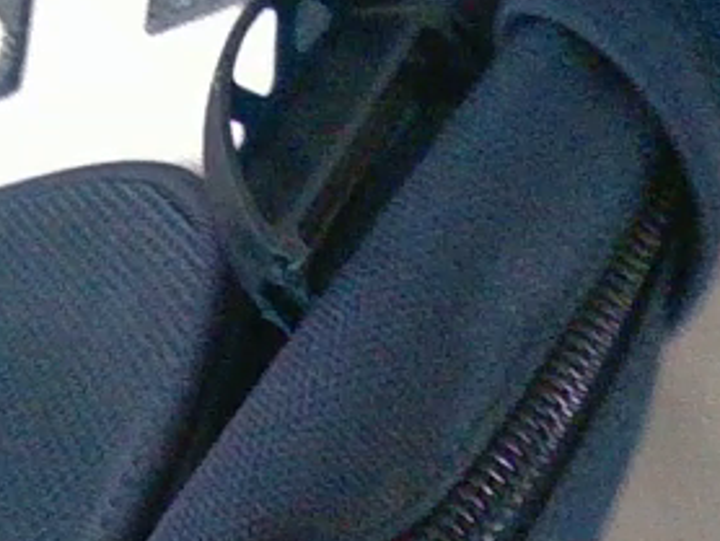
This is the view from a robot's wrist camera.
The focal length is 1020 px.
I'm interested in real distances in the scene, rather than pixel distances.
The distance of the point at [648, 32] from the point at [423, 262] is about 1.4 in.
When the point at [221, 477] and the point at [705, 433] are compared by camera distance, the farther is the point at [705, 433].
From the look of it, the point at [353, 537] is 3.7 in from the camera.
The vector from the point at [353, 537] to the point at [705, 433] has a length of 4.3 in.
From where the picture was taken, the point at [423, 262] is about 4.1 in away.
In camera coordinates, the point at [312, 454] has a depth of 3.8 in.
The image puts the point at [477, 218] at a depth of 4.2 in.
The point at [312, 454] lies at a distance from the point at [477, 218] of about 1.2 in.
